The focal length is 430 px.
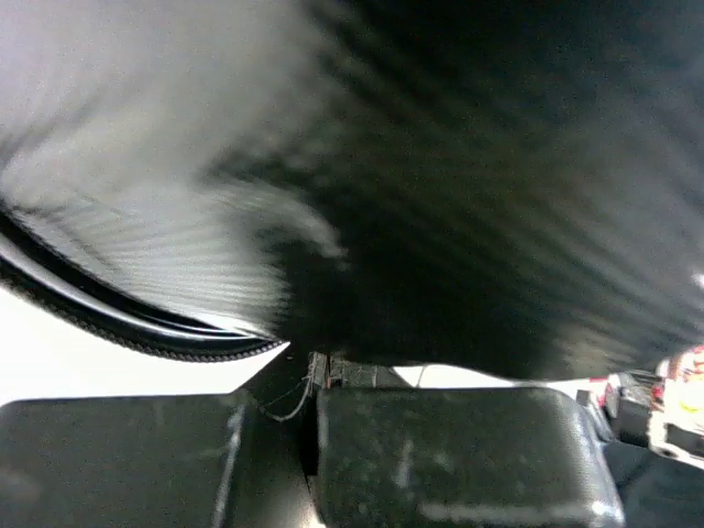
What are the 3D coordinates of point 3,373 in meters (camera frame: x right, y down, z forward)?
(-0.128, 0.040, 0.155)

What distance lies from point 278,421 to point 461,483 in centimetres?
2.1

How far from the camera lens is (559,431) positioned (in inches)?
1.26

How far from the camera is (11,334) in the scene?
0.156 meters

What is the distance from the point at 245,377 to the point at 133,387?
0.057 meters

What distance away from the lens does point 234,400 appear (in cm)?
3.9

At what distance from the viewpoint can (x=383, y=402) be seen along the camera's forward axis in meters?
0.034

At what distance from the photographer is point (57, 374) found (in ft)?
0.554

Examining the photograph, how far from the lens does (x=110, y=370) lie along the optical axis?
0.184 meters

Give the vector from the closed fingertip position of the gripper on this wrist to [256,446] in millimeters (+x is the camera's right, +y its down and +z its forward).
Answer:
(-4, 0, -105)

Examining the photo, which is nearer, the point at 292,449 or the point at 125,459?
the point at 125,459

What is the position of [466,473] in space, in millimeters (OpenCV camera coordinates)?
(8, 15, 30)

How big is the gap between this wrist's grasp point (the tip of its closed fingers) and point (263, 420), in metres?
0.107

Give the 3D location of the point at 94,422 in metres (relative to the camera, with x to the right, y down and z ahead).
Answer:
(-0.020, 0.012, 0.033)

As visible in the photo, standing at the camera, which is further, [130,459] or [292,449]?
[292,449]

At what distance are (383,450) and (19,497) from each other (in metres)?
0.026

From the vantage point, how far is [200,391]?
0.217 metres

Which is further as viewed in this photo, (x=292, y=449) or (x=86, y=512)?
(x=292, y=449)

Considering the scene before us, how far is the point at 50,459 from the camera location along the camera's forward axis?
3.1 cm

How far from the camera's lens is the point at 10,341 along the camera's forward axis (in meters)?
0.156

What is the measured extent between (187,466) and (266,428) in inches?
0.50
